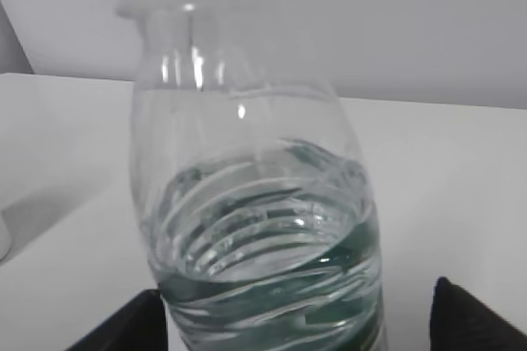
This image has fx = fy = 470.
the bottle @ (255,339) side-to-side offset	10 mm left
